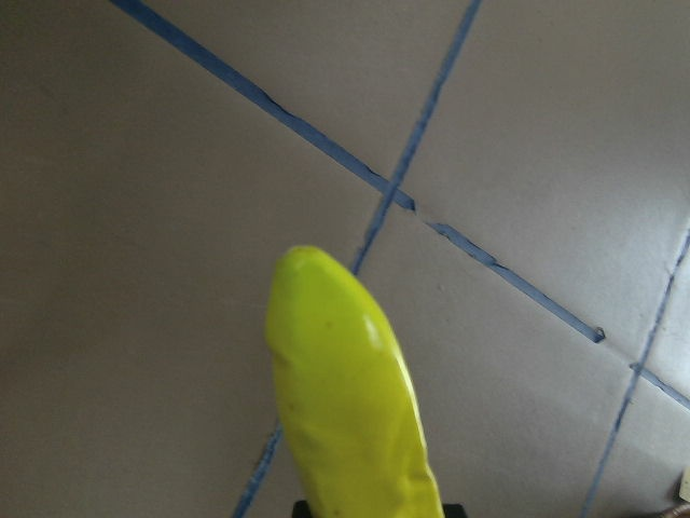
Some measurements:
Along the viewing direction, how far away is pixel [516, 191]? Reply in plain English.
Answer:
Close to 39.7 cm.
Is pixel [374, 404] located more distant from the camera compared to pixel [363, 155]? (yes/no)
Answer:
No
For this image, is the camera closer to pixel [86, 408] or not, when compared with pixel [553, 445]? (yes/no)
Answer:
Yes
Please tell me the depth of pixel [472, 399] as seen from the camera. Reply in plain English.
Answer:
Looks like 39.9 cm.
